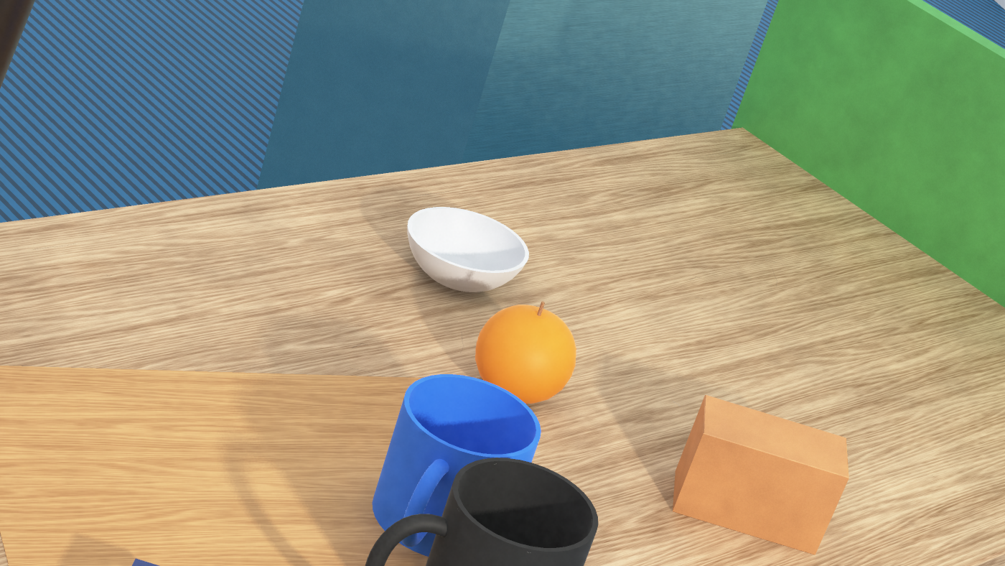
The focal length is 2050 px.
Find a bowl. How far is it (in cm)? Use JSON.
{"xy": [465, 248], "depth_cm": 154.9}
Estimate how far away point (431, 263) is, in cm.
148.0
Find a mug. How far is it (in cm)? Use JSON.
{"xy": [437, 462], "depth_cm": 118.0}
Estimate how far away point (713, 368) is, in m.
1.515
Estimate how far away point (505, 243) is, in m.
1.542
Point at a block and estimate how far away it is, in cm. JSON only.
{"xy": [760, 475], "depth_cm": 131.3}
